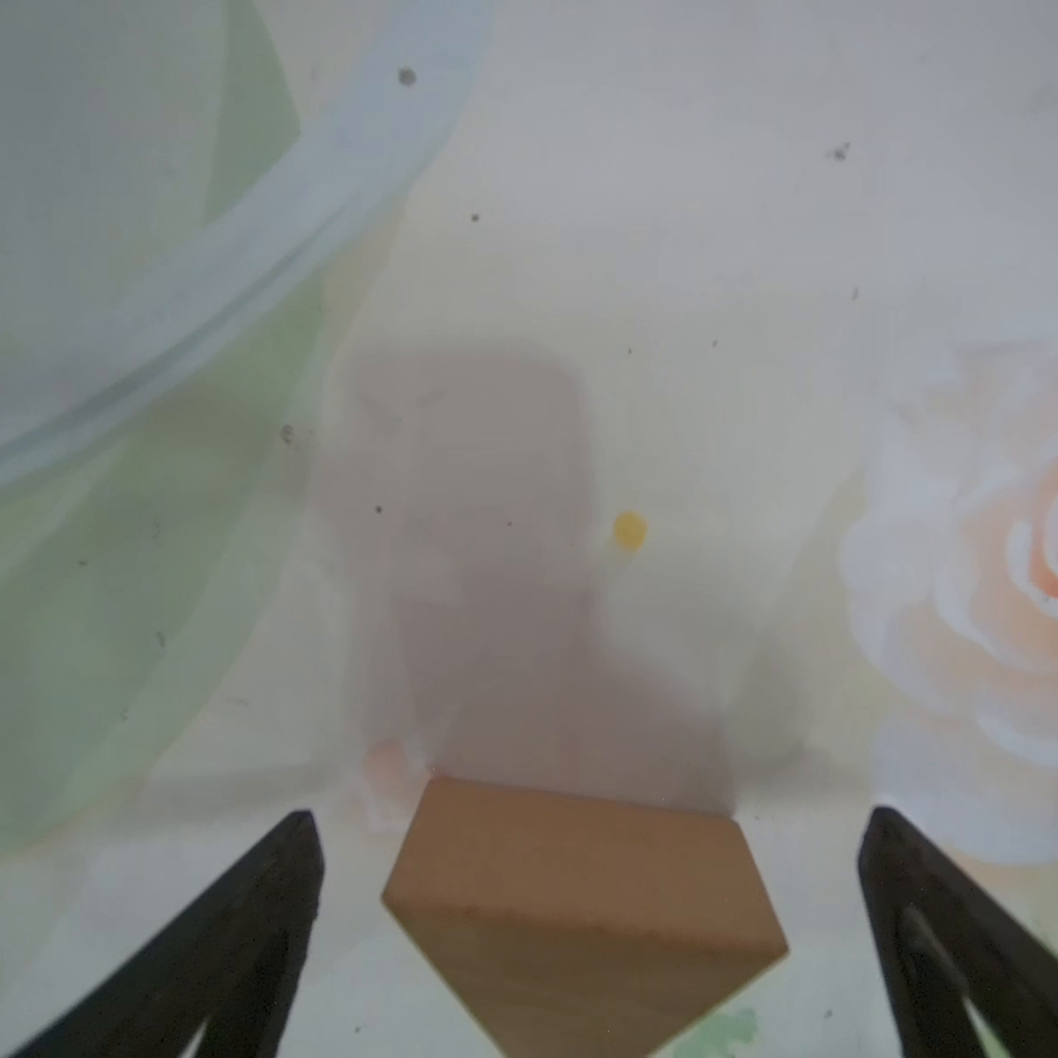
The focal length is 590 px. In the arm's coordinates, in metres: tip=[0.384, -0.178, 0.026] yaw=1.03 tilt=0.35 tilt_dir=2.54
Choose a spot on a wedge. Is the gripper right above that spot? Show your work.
Wedge: pixel (587, 905)
Going straight down, the gripper lands at: (598, 847)
Gap right in the picture ≈ -0.002 m
Gap up in the picture ≈ -0.002 m
Picture right, in the arm's axes = (cos(yaw), sin(yaw)) = (cos(1.03), sin(1.03)) = (0.515, 0.857)
Picture up, in the arm's axes = (-sin(yaw), cos(yaw)) = (-0.857, 0.515)
Move = gap right * picture right + gap up * picture up = -0.002 * (0.515, 0.857) + (-0.002) * (-0.857, 0.515) = (0.001, -0.003) m
Target = tip + move = (0.384, -0.178) + (0.001, -0.003) = (0.385, -0.181) m
Distance to move = sqrt(0.001^2 + (-0.003)^2) = 0.003 m
Lined up (within 0.02 m)? 0.003 < 0.02, so yes
